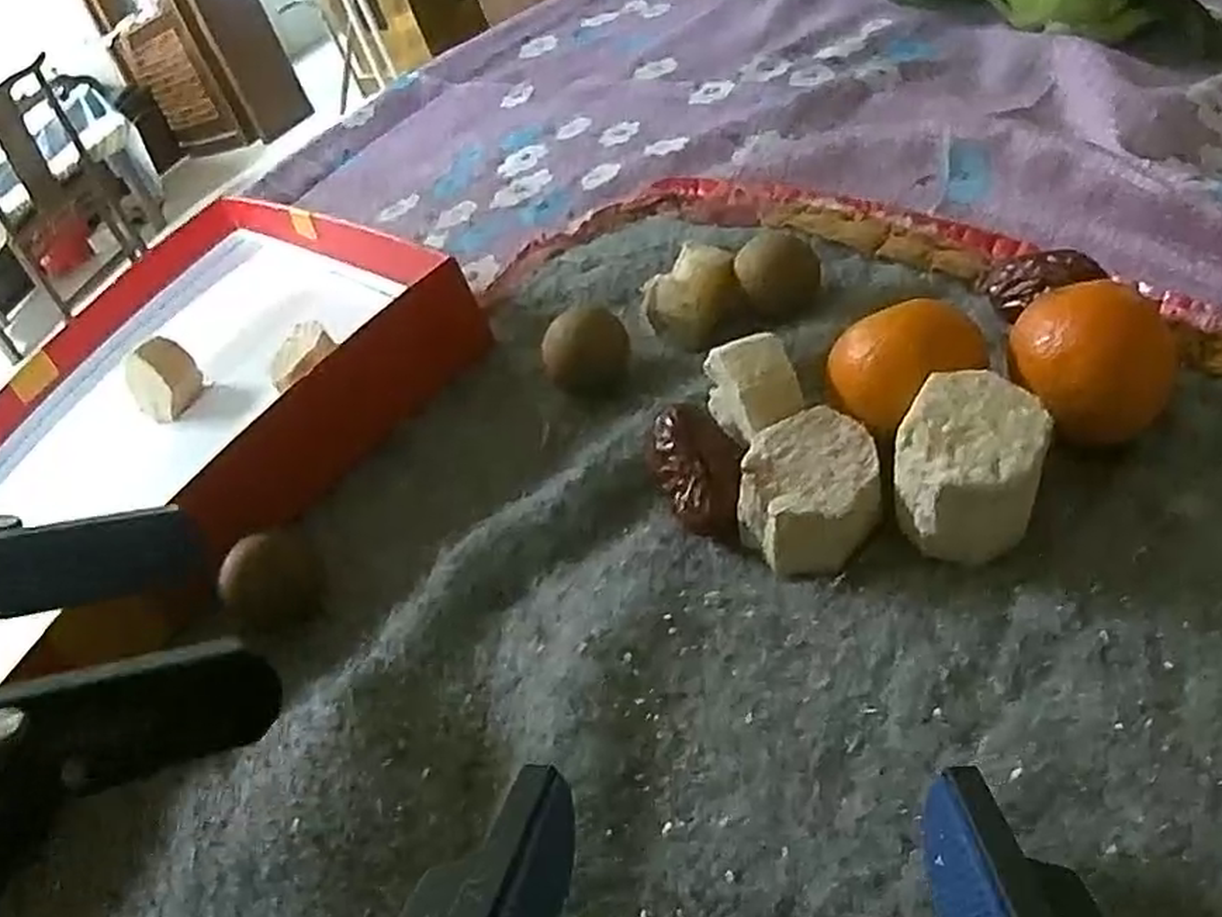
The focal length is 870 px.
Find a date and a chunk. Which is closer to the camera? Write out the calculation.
Date: at (692, 456), depth ≈ 17.7 cm
Chunk: at (973, 438), depth ≈ 14.4 cm
Comparison: 14.4 < 17.7
Closer: chunk
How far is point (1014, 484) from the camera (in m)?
0.14
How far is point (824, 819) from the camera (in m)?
0.14
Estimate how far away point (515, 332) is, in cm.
23.6
